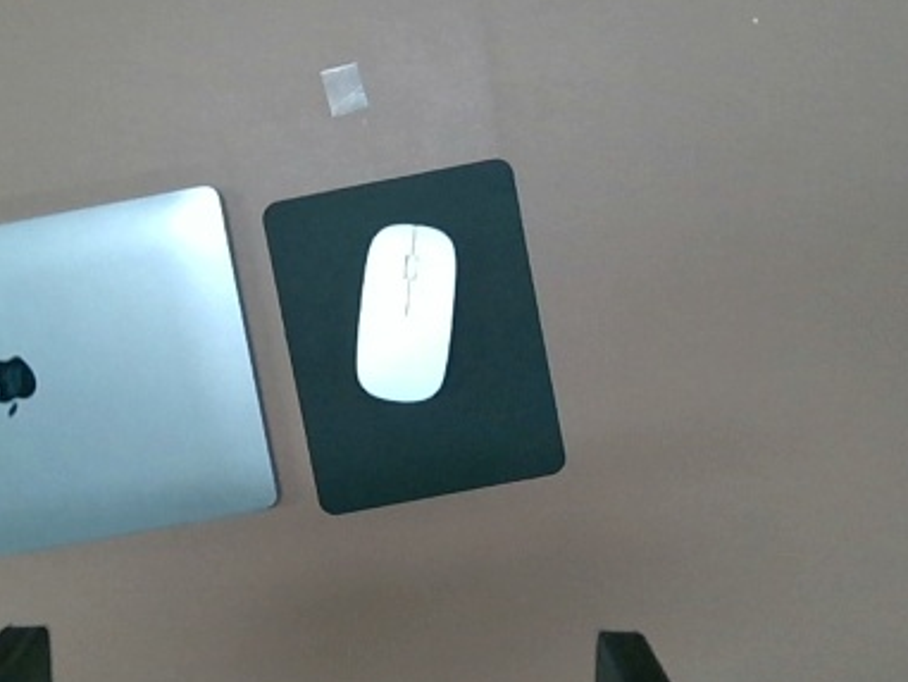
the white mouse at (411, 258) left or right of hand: right
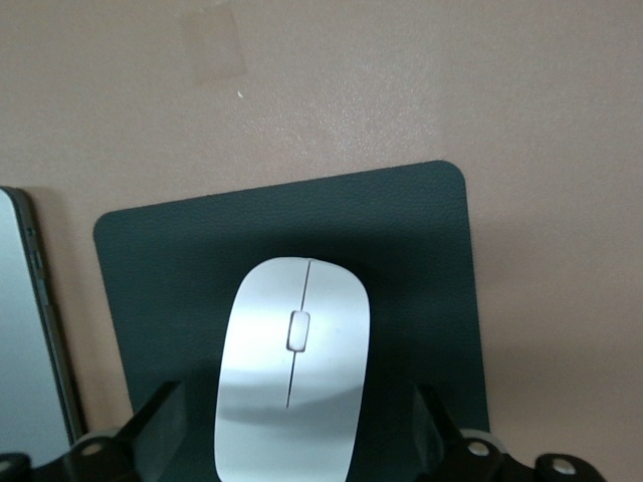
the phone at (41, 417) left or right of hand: left
